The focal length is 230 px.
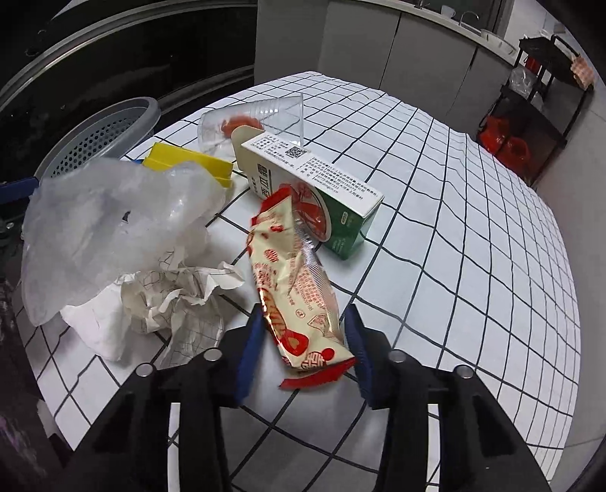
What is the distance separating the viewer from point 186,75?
43.5 centimetres

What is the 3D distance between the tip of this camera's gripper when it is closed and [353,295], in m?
0.039

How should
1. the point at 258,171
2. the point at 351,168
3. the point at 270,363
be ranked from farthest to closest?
the point at 351,168
the point at 258,171
the point at 270,363

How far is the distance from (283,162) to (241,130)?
6.2cm

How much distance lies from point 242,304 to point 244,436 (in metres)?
0.081

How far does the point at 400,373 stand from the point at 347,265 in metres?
0.099

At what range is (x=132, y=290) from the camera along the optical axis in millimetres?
98

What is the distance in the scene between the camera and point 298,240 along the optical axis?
0.437 feet

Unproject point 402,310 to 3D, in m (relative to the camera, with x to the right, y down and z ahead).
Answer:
(0.067, 0.035, 0.146)

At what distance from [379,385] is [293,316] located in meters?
0.059

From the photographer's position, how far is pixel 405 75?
0.748 meters

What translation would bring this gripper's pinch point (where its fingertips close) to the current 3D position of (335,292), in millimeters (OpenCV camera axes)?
(19, -15, 20)

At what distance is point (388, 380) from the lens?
69mm

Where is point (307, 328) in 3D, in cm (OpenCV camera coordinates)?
(0.2, 3.5, 11.3)

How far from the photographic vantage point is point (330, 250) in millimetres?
166

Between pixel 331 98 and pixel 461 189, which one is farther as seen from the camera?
pixel 331 98

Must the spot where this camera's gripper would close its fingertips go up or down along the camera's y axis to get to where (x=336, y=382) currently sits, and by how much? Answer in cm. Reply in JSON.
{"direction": "down", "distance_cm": 3.4}

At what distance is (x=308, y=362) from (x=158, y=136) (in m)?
0.308

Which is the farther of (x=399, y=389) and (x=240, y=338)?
(x=240, y=338)

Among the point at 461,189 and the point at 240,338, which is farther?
the point at 461,189

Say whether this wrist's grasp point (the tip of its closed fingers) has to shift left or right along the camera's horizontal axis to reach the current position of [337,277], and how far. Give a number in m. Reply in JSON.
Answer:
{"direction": "right", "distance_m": 0.021}

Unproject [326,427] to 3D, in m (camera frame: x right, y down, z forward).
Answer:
(0.012, 0.093, 0.104)

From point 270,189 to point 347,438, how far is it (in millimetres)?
170

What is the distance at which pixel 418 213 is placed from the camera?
19.7 cm

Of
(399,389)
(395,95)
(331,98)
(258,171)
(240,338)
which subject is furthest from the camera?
(395,95)

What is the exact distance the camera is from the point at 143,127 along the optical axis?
219mm

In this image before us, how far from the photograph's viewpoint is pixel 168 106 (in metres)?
0.458
